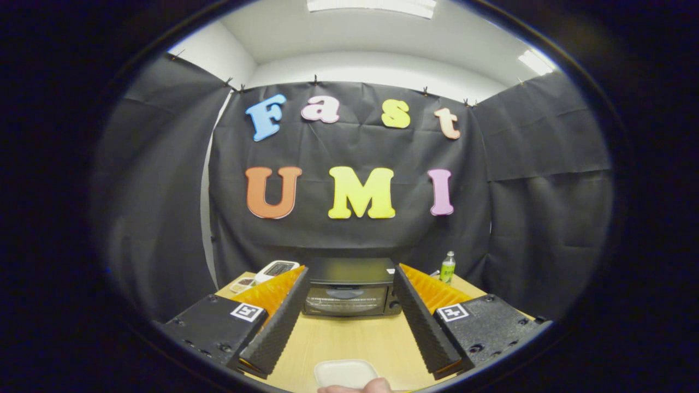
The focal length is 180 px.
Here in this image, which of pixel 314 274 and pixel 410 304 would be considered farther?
pixel 314 274

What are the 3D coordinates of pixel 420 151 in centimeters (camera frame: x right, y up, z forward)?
(40.3, 33.7, 97.8)

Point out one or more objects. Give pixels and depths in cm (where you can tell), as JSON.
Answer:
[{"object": "black toaster oven", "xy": [350, 288], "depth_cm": 44.2}, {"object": "small green-labelled bottle", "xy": [448, 268], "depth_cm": 60.3}, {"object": "white dish", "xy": [345, 373]}, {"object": "white appliance", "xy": [277, 269], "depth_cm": 55.4}, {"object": "wooden table", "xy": [350, 338]}, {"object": "small tray", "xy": [243, 285], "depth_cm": 56.5}]

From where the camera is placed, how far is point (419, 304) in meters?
0.079

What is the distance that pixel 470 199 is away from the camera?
94.5cm

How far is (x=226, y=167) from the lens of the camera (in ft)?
2.517

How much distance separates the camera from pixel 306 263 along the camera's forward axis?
2.658ft

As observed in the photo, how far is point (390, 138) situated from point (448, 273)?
873mm

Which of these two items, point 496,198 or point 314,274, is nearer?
point 314,274

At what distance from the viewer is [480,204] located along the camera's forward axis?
0.936 meters

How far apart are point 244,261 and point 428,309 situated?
3.318 feet

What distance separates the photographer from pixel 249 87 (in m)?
0.836

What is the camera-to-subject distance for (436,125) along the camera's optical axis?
1009mm

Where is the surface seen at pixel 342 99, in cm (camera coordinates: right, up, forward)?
(-7.6, 73.7, 95.0)

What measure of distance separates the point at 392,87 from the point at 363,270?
1323mm

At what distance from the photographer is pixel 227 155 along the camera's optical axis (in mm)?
768

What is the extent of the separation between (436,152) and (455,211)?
44.0cm

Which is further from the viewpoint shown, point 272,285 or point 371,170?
point 371,170
